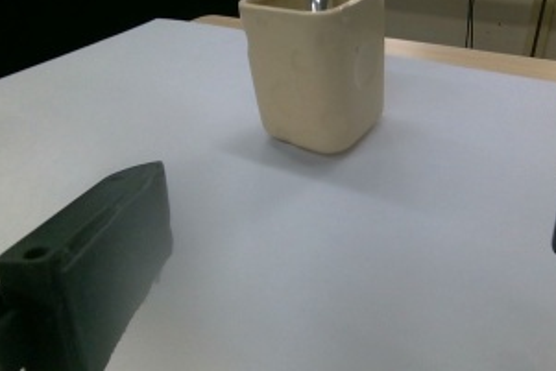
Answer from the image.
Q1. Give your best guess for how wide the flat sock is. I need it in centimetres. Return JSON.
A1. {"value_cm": null}

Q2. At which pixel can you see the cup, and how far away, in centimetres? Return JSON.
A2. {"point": [318, 61], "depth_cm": 25.1}

